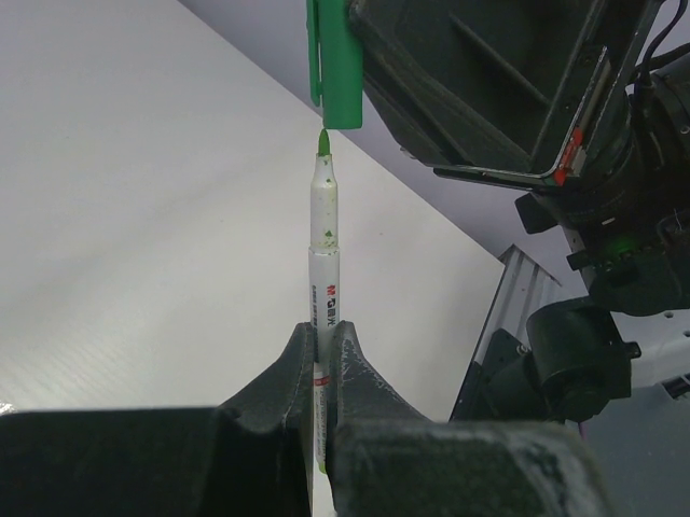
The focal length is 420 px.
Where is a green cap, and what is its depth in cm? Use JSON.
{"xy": [336, 70], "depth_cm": 10.8}
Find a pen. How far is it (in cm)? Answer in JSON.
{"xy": [325, 252], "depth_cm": 13.0}
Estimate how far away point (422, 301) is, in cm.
49.2
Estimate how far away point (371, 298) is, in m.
0.456
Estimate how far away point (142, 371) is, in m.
0.302
